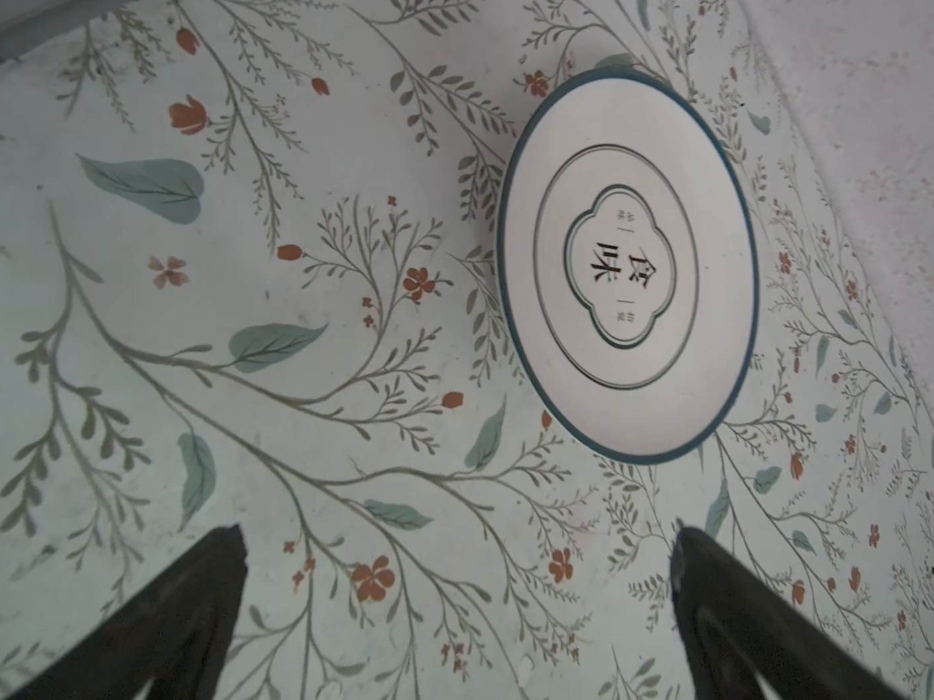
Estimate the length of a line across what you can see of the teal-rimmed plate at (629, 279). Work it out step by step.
True span: about 17.8 cm
Edges: (601, 70), (653, 462)
Span in the image = sqrt((653 - 601)^2 + (462 - 70)^2) = 395 px
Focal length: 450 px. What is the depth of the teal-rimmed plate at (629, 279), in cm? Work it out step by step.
Depth = focal length * true span / span in the image = 450 * 17.8 / 395 = 20.3 cm
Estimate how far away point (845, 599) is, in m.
0.298
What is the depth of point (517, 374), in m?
0.199
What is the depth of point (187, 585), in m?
0.077
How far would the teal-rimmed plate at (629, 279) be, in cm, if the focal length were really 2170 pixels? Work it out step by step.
Depth = focal length * true span / span in the image = 2170 * 17.8 / 395 = 97.8 cm
